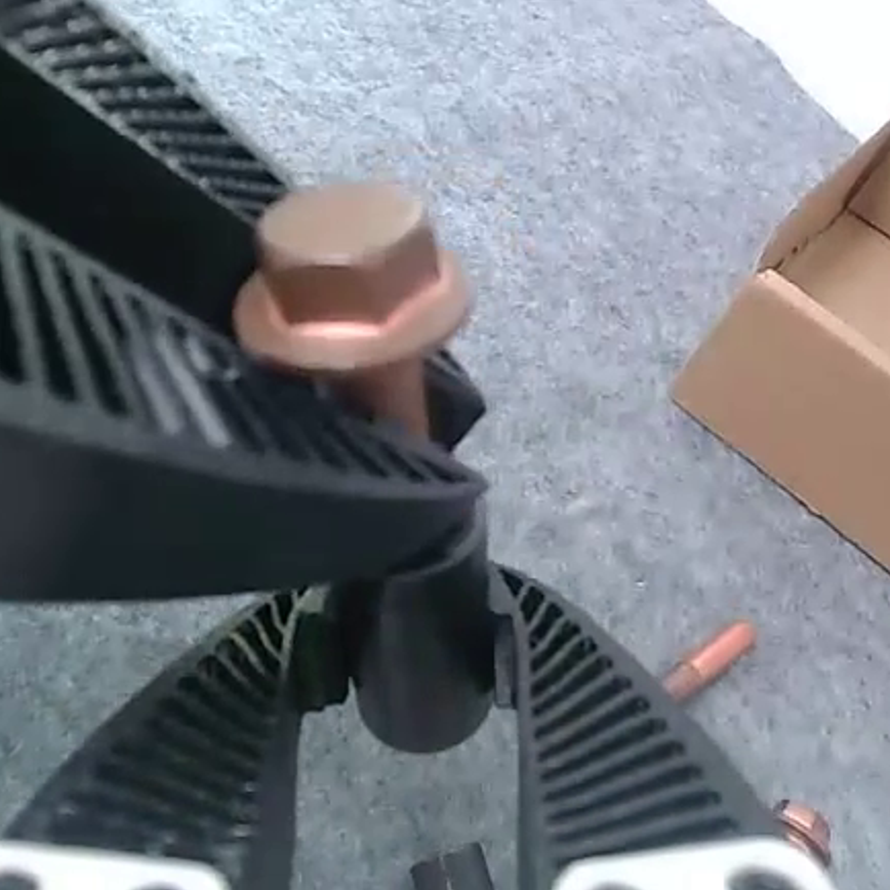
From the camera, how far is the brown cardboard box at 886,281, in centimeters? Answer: The depth is 42.8 centimeters.
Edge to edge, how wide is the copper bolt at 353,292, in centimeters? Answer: Approximately 1.8 centimeters.
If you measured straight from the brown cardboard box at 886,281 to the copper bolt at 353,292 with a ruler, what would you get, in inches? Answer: roughly 15.9 inches
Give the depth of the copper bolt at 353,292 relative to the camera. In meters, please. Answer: Looks like 0.079 meters.
